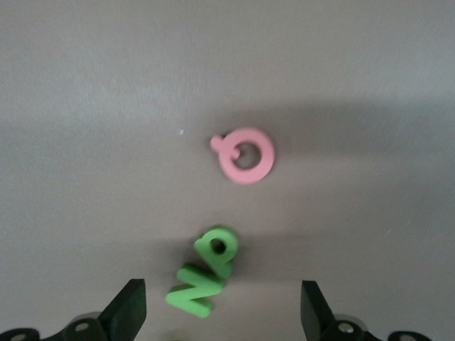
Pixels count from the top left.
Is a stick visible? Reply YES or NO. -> NO
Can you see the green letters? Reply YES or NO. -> YES
